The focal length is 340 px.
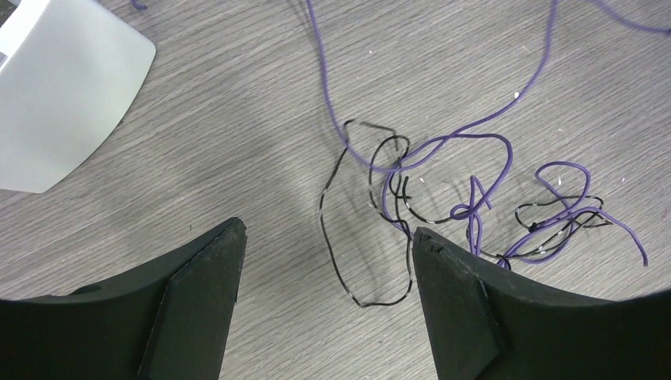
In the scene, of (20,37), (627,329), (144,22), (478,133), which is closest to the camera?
(627,329)

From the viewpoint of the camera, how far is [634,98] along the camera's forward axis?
22.5cm

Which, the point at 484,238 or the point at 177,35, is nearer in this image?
the point at 177,35

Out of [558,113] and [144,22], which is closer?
[144,22]

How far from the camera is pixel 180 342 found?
0.087 m

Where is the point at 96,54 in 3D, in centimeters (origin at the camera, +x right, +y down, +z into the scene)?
(-9.5, -5.4, 13.4)

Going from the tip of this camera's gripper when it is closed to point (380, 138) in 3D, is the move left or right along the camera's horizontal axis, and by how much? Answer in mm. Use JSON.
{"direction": "right", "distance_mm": 29}

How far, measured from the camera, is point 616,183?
226mm

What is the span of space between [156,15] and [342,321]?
19.0 centimetres

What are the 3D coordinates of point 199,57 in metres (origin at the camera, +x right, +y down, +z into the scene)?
(-0.070, -0.069, 0.175)

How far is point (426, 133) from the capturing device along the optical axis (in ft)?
0.655

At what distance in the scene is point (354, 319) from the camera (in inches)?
7.77

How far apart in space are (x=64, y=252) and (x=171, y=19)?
12.9 cm

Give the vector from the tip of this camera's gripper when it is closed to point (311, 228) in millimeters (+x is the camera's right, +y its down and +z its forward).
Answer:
(-10, 2, 41)

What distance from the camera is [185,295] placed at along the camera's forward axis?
0.293 ft

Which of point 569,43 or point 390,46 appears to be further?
point 569,43

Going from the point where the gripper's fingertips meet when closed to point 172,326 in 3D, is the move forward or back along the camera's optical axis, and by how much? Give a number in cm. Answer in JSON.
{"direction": "back", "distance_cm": 6.7}

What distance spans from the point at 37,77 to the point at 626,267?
33.5 cm

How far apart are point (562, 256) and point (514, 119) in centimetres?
9.5

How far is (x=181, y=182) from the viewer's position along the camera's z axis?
0.580ft

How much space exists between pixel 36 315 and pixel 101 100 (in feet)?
0.441

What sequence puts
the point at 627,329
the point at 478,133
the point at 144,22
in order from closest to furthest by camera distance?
the point at 627,329 < the point at 144,22 < the point at 478,133

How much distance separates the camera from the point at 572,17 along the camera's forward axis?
0.700 ft

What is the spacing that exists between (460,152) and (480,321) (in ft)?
0.461

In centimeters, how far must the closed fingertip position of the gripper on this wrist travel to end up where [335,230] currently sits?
4.4

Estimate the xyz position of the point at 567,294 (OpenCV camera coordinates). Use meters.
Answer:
(0.051, 0.023, 0.074)

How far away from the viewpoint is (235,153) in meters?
0.181
